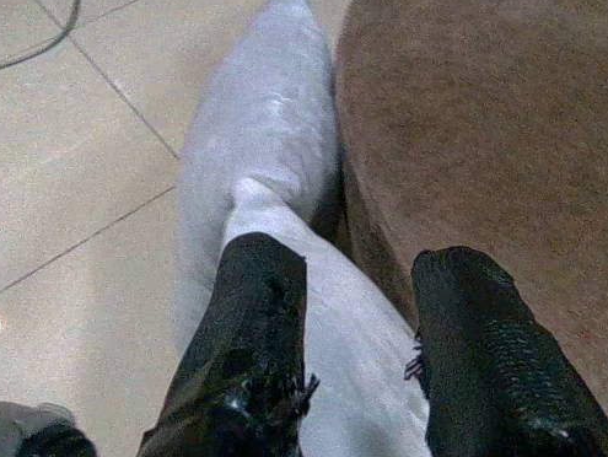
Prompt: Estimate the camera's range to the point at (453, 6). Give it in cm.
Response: 33.2 cm.

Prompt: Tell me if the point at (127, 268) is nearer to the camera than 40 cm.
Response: No.

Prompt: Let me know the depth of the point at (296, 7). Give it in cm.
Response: 42.0 cm.

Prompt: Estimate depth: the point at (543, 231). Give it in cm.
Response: 22.2 cm.

